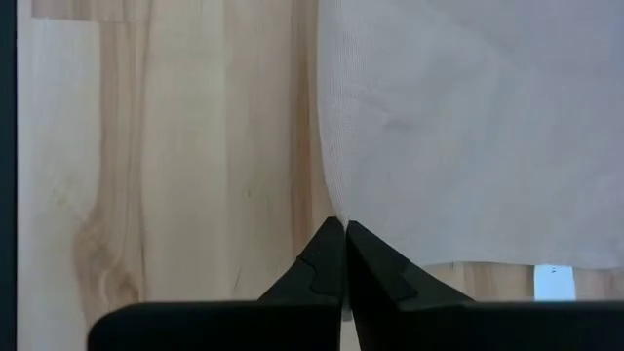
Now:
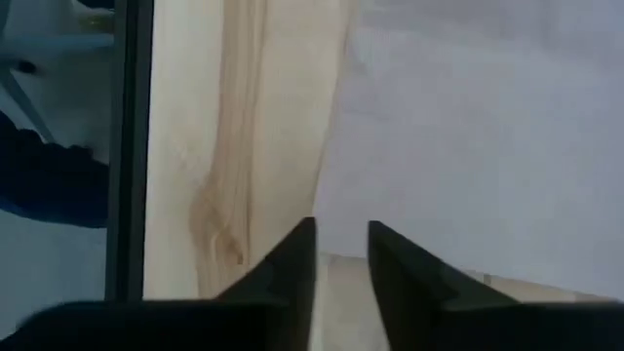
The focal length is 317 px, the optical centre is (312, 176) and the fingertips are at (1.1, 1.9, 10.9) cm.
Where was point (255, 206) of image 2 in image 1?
[150, 235]
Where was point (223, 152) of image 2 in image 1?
[109, 183]
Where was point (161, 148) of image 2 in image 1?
[33, 183]
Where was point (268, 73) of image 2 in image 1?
[155, 98]
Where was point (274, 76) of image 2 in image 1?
[161, 101]
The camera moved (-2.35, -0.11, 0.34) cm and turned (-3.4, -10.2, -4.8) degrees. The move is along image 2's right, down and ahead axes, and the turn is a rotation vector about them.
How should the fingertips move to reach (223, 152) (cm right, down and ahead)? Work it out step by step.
Same point in image 1: (109, 183)
Lens distortion: small
Without the rotation = (109, 183) rotated by (3.4, 10.2, 4.8) degrees = (182, 151)
Disparity in x = 182 - 223 = -41 px
Pixels from centre = 182 - 312 = -130 px
Depth = (focal length * move right - pixels from centre * move ahead) / disparity = (317 * (-2.35) - (-130) * 0.34) / (-41) = (-744.95 - (-44.2)) / (-41) = -700.75 / (-41) = 17.1 cm
Right of the camera = (x - centre x) * depth / focal length = (223 - 312) * 17.1 / 317 = -4.8 cm
Down from the camera = (y - centre y) * depth / focal length = (152 - 176) * 17.1 / 317 = -1.3 cm
From the fingertips = (right, down, depth) - fingertips = (-4.8, -1.3, 17.1) - (1.1, 1.9, 10.9) = (-5.9, -3.2, 6.2) cm
Between the fingers? no
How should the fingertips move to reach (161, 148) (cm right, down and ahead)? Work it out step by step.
Same point in image 1: (33, 183)
Lens distortion: small
Without the rotation = (33, 183) rotated by (3.4, 10.2, 4.8) degrees = (121, 146)
Disparity in x = 121 - 161 = -40 px
Pixels from centre = 121 - 312 = -191 px
Depth = (focal length * move right - pixels from centre * move ahead) / disparity = (317 * (-2.35) - (-191) * 0.34) / (-40) = (-744.95 - (-64.94)) / (-40) = -680.01 / (-40) = 17.0 cm
Right of the camera = (x - centre x) * depth / focal length = (161 - 312) * 17.0 / 317 = -8.1 cm
Down from the camera = (y - centre y) * depth / focal length = (148 - 176) * 17.0 / 317 = -1.5 cm
From the fingertips = (right, down, depth) - fingertips = (-8.1, -1.5, 17.0) - (1.1, 1.9, 10.9) = (-9.2, -3.4, 6.1) cm
Between the fingers? no
